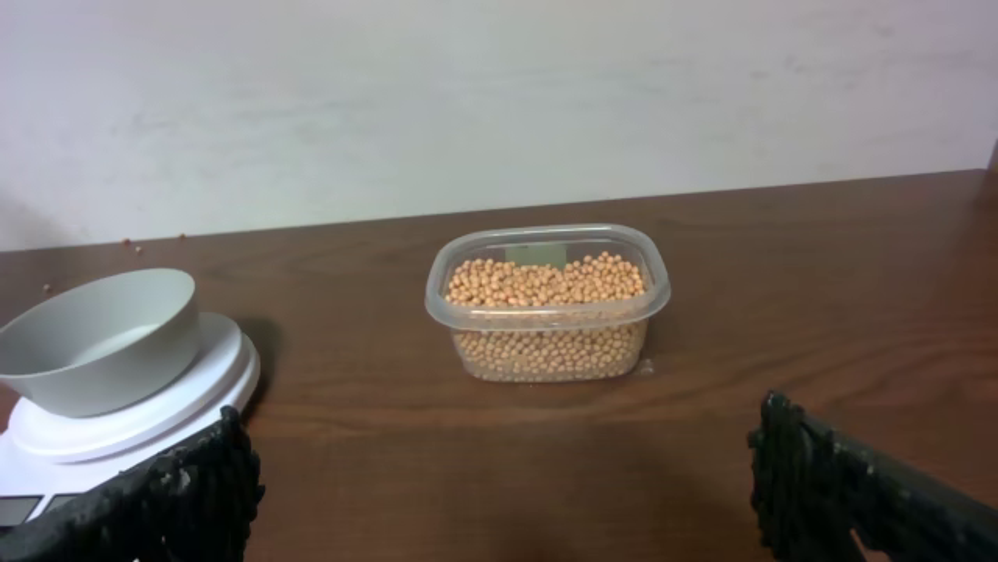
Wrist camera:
**What direction should the gripper shift laterally to get closer to the scale at <64, 453>?
[A] right [B] left**
[B] left

**Ignoring left and right, is the bowl at <99, 364> up or down from the scale at <64, 453> in the picture?
[A] down [B] up**
[B] up

**Looking at this image, if the gripper moves 10 cm forward, will the fingertips stop short of the bowl at <99, 364>?
[A] Yes [B] No**
[A] Yes

**fingertips to the right of the bowl at <99, 364>?
[A] Yes [B] No**
[A] Yes

